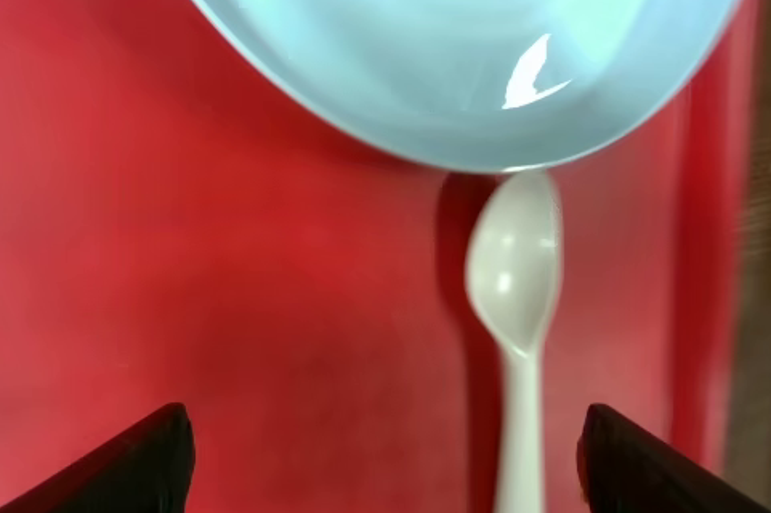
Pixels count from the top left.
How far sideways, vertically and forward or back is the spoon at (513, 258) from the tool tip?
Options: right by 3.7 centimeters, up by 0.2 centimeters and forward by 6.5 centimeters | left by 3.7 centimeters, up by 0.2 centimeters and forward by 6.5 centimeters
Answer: right by 3.7 centimeters, up by 0.2 centimeters and forward by 6.5 centimeters
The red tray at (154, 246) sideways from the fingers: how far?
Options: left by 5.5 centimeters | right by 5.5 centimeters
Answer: left by 5.5 centimeters
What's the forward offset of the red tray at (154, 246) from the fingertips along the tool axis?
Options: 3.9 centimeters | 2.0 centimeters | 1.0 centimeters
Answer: 3.9 centimeters
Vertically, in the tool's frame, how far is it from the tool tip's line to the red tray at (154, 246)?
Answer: up by 1.9 centimeters
